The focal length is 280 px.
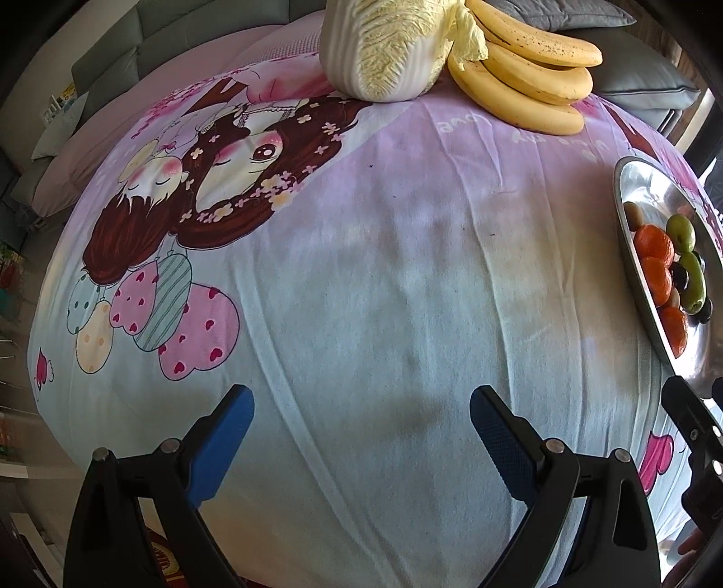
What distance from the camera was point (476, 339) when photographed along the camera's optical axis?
0.134 metres

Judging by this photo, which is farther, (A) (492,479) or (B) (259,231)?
(B) (259,231)

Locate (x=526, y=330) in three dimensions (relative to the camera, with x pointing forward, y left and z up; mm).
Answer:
(132, -91, -10)

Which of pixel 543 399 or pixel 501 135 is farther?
pixel 501 135

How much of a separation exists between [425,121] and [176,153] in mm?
247

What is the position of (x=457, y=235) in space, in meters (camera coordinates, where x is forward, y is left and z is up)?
(0.154, -0.058, 0.045)

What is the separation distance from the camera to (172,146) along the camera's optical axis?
0.211 m

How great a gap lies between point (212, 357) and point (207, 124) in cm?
25.2

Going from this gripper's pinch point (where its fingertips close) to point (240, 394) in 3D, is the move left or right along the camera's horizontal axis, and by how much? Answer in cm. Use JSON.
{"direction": "left", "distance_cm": 4.8}

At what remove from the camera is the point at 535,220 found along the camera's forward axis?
0.153 metres

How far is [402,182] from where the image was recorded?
170 mm

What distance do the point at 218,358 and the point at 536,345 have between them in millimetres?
178

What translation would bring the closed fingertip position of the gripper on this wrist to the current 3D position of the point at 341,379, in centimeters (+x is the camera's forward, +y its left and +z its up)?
(0.5, 0.9, 0.1)

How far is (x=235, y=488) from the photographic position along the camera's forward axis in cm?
12.0

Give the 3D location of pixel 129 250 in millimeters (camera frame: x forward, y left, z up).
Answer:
(183, 210, 55)

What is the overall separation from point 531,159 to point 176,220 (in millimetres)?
297

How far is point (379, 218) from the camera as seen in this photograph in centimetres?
16.3

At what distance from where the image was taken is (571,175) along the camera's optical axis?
0.161m

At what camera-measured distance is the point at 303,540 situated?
0.107m

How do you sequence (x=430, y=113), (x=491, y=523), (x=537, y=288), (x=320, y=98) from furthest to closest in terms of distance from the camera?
(x=320, y=98) → (x=430, y=113) → (x=537, y=288) → (x=491, y=523)

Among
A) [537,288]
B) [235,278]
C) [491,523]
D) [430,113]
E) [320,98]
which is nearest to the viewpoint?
[491,523]

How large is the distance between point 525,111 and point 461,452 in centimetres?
27.5

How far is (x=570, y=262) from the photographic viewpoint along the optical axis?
14.1cm

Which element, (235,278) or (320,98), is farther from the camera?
(320,98)

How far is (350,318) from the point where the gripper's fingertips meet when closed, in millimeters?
35

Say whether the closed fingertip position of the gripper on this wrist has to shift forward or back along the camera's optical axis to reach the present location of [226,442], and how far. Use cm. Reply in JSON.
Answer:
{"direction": "back", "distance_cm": 4.8}

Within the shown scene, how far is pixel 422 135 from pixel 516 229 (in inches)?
4.13
